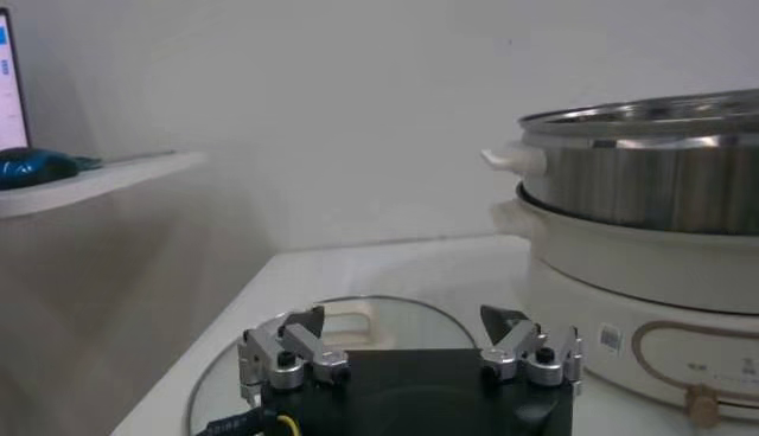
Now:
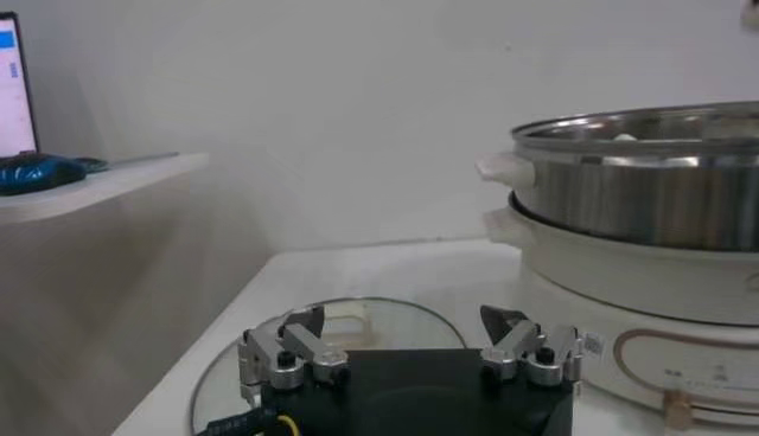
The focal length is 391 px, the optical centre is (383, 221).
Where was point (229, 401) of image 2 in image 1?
[229, 401]
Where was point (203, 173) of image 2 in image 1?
[201, 171]
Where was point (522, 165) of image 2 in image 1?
[532, 152]
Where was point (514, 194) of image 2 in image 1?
[522, 186]
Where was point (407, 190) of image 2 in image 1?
[409, 186]
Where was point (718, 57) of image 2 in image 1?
[726, 45]
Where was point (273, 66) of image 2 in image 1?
[271, 61]
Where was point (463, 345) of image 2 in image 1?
[472, 343]
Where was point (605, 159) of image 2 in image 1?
[619, 142]
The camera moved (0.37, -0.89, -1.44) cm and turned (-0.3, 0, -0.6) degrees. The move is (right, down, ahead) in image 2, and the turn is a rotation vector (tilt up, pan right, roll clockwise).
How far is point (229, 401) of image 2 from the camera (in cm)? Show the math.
Match in image 1: (229, 401)
Lens distortion: small
Corrected for the turn = (229, 401) rotated by (0.3, 0, 0.6) degrees = (228, 397)
Parallax in y = 397 − 401 = -4 px, too small to triangulate
Depth ≈ 37.6 cm
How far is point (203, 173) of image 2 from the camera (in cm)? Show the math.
Match in image 1: (201, 171)
Lens distortion: small
Corrected for the turn = (201, 171) rotated by (0.3, 0, 0.6) degrees = (201, 167)
Parallax in y = 167 − 173 = -6 px, too small to triangulate
Depth ≈ 73.0 cm
